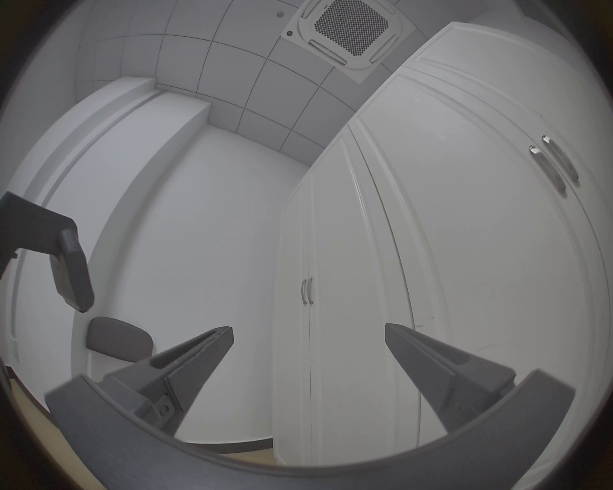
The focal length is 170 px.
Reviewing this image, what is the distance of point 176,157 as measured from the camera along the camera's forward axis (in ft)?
3.81

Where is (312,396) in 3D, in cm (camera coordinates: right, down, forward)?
(2.2, 53.7, 46.0)

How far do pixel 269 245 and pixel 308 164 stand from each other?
141.8 centimetres

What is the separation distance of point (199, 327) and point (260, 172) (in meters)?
1.52

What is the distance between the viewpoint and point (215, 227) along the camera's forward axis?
1.15 m

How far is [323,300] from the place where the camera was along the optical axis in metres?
0.57

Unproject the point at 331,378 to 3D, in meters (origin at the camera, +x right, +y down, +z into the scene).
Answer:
(0.078, 0.413, 0.424)

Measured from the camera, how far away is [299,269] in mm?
784

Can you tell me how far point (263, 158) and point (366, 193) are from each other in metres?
1.69

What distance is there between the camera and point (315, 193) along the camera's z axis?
833mm

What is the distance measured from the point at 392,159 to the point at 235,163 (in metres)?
1.58

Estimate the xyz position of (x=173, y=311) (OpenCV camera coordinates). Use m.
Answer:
(-0.795, 0.397, 0.782)

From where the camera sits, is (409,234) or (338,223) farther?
(338,223)

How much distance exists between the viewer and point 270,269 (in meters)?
1.26

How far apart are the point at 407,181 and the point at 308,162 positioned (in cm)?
202.1

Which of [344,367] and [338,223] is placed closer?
[344,367]

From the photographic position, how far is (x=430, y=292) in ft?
0.90

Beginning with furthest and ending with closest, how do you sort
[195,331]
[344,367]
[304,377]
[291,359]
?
[195,331] > [291,359] > [304,377] > [344,367]

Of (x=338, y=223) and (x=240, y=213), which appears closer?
(x=338, y=223)

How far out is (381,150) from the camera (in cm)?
47.6

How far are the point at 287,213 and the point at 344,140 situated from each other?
1.996 ft

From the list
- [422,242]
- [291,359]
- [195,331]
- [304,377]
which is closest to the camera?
[422,242]

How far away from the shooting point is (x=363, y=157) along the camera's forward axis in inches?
21.87
